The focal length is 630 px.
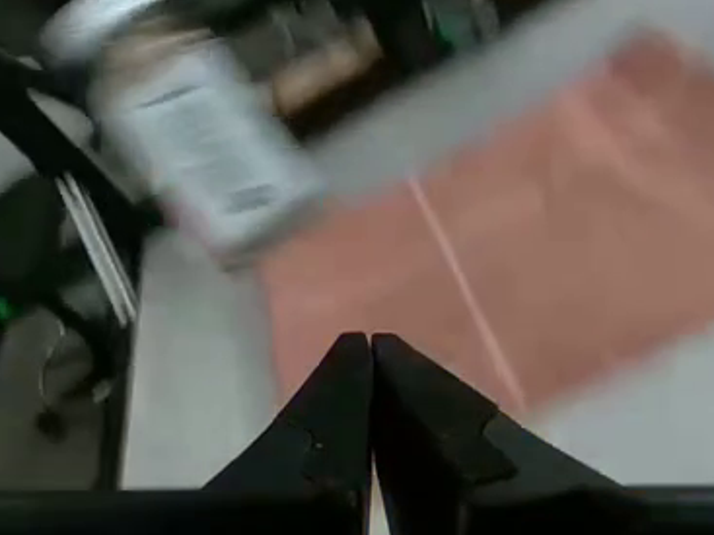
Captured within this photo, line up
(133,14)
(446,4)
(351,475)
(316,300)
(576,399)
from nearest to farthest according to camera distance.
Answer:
(351,475) → (133,14) → (576,399) → (316,300) → (446,4)

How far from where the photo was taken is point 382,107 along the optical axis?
0.639 m

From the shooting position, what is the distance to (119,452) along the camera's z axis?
498 millimetres

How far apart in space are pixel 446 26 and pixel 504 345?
37.3 centimetres

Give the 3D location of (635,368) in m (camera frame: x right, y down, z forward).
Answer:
(0.151, 0.055, 0.354)

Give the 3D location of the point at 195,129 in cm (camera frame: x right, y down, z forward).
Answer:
(-5.8, -5.0, 22.3)

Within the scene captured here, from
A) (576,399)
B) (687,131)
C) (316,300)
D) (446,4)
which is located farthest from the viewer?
(446,4)

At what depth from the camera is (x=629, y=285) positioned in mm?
374

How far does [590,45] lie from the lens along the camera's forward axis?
1.797ft

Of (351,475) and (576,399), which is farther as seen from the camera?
(576,399)

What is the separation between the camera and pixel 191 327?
558mm

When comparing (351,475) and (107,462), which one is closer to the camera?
(351,475)

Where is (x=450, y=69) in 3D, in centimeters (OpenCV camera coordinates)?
(9.2, -19.7, 62.8)

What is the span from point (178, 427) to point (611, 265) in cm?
33.4

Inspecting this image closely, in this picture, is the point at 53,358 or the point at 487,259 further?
the point at 53,358

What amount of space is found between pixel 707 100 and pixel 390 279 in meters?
0.242

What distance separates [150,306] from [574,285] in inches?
15.89

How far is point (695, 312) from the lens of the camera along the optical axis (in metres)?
0.347

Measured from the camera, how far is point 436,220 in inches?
19.13

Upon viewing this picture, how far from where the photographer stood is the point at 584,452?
0.337 m

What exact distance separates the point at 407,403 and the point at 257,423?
39.3 cm

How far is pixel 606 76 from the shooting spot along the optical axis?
1.590 feet

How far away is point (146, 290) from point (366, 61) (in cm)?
34.2
